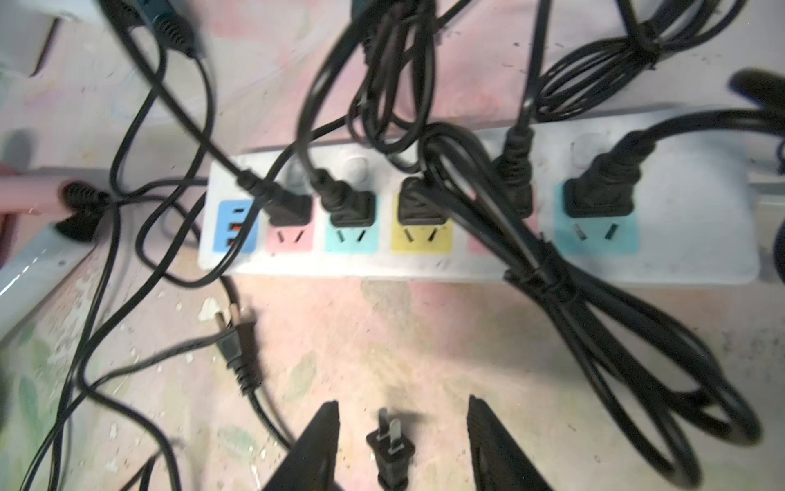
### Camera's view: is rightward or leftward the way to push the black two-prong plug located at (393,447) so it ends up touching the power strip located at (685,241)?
rightward

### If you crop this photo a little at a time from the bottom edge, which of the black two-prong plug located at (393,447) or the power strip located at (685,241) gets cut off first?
the black two-prong plug

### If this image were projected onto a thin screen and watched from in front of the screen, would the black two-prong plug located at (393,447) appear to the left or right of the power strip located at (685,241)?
left

